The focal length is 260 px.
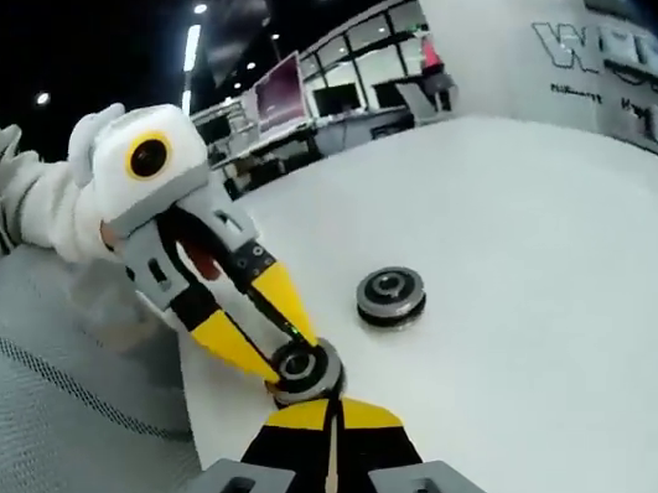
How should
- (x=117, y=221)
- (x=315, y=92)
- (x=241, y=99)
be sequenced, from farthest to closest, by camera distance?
(x=241, y=99), (x=315, y=92), (x=117, y=221)

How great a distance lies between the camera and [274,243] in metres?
0.307

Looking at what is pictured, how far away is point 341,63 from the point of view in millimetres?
3528

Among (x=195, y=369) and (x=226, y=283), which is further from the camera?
(x=226, y=283)

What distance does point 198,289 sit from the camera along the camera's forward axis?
0.122m

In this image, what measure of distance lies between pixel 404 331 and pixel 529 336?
7.6 cm

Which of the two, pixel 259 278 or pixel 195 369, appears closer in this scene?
pixel 259 278

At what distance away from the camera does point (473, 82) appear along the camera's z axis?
1639 mm

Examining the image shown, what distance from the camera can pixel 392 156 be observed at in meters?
0.520

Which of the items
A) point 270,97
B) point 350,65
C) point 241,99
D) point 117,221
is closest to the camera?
point 117,221

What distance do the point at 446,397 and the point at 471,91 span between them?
2.449 meters

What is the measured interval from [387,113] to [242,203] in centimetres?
190.0

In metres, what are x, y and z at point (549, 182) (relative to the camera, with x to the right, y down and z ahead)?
(0.288, -0.093, 0.247)

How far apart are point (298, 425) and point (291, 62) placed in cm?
85.6

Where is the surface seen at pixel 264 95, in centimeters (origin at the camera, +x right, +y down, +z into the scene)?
(-23.8, -56.7, 84.3)

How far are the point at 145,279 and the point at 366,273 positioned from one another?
15.6cm

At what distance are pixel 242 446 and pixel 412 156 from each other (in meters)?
0.521

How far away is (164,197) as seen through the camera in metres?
0.134

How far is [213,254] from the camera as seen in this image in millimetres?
148

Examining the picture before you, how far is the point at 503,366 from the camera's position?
0.327ft

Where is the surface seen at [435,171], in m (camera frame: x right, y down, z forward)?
(0.163, -0.119, 0.371)

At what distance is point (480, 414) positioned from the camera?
85 millimetres
